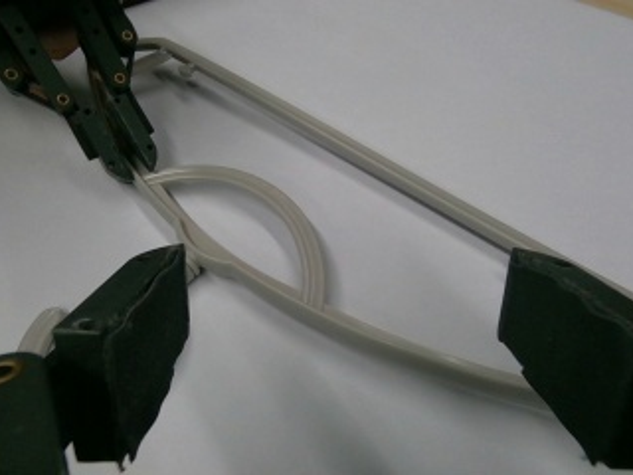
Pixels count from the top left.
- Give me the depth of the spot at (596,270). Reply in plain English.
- About 19.4 centimetres from the camera.
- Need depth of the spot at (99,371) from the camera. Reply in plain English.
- The camera is 6.4 centimetres from the spot at (99,371).
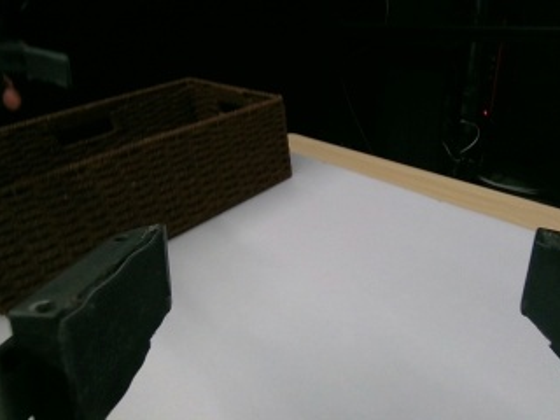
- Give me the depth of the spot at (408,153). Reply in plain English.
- About 161.8 centimetres from the camera.
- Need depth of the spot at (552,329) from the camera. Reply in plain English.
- The camera is 8.0 centimetres from the spot at (552,329).
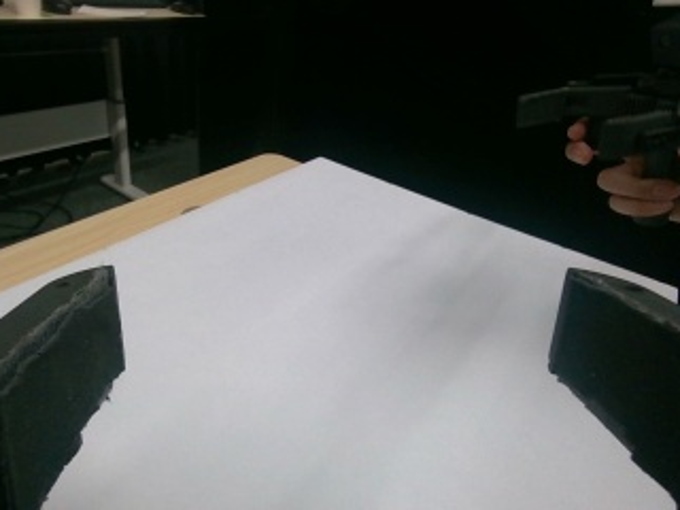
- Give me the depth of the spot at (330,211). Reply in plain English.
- About 60.6 centimetres from the camera.
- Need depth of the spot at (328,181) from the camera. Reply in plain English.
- The camera is 68.1 centimetres from the spot at (328,181).
